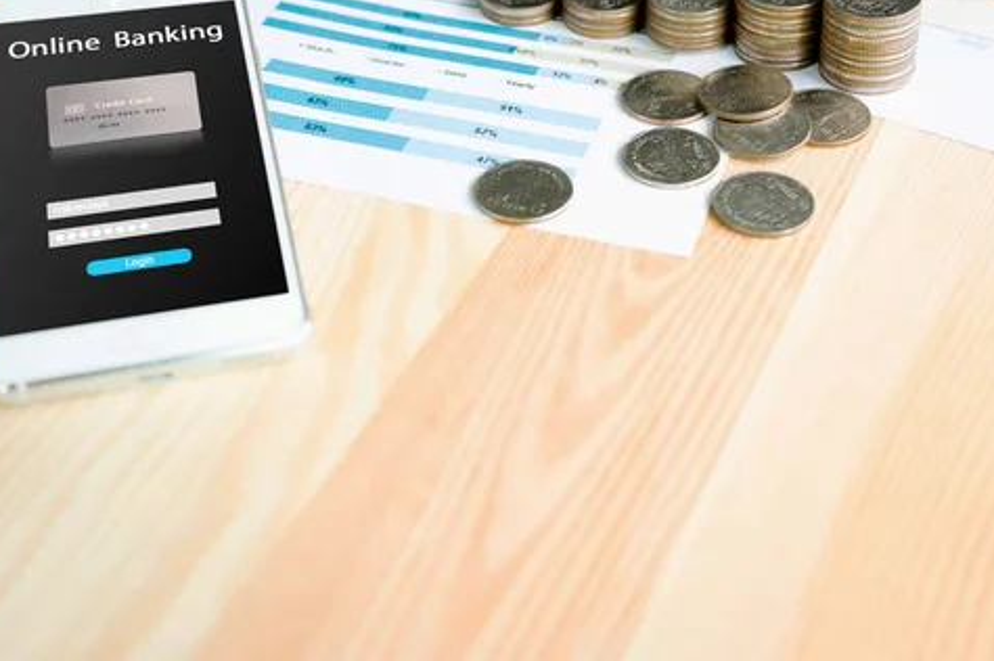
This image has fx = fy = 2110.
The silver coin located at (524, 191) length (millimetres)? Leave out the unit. 25
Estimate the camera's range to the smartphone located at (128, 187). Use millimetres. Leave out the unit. 513
